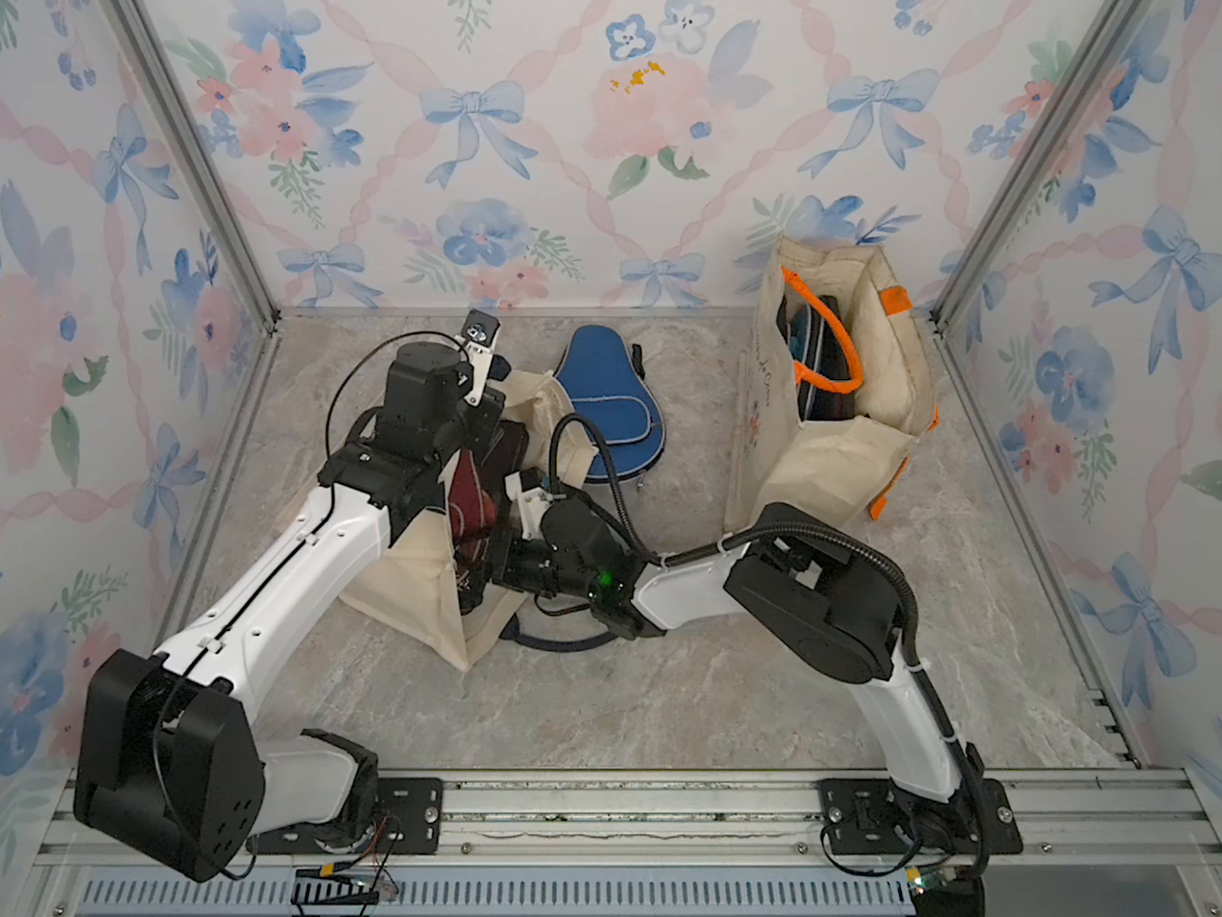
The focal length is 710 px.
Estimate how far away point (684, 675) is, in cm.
85.4
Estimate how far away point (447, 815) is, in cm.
77.1
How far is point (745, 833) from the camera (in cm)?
75.3
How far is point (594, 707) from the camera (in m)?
0.834
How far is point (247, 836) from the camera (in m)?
0.465
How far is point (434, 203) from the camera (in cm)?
109.2
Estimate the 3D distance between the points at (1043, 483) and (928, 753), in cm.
58.6
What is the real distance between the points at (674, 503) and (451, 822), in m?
0.476
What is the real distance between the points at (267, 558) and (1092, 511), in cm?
99.9
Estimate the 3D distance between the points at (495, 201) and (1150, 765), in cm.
111.0
